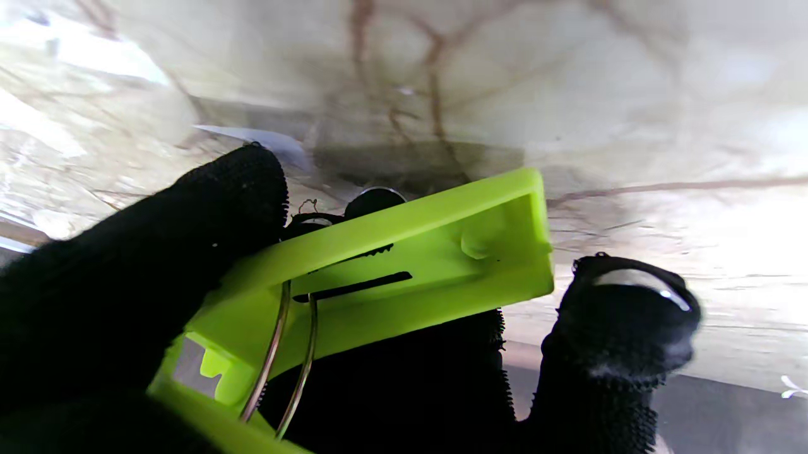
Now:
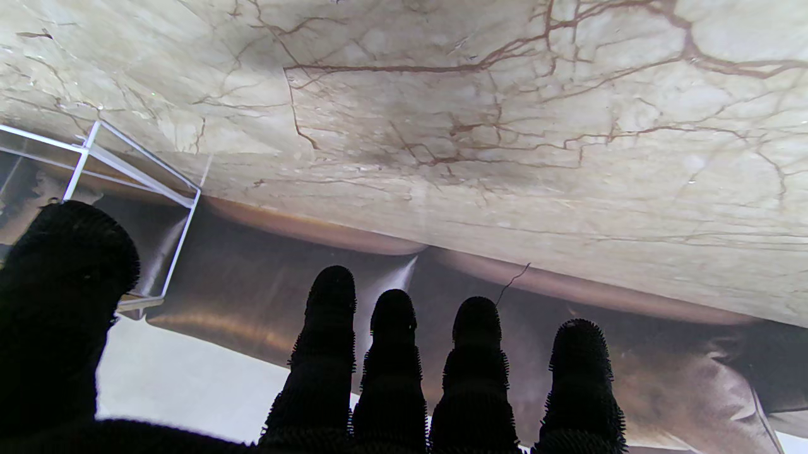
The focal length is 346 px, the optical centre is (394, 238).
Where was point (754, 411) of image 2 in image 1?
out of view
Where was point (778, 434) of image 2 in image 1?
out of view
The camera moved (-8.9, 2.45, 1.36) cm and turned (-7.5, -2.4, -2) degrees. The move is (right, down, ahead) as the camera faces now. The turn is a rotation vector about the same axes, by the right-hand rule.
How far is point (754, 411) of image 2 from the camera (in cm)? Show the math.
Match in image 1: out of view, so can't triangulate
Estimated depth ≈ 38.3 cm
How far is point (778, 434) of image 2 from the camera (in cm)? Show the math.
Match in image 1: out of view, so can't triangulate
Estimated depth ≈ 37.2 cm
